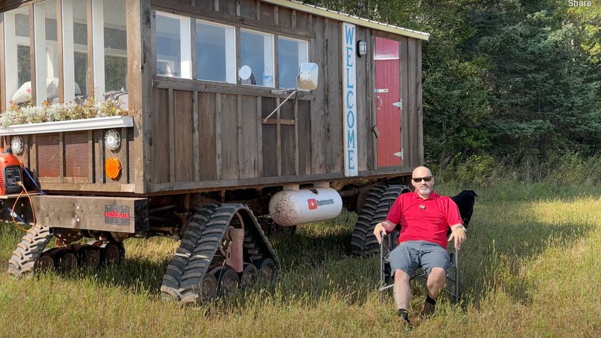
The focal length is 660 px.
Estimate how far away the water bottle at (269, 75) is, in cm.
739.5
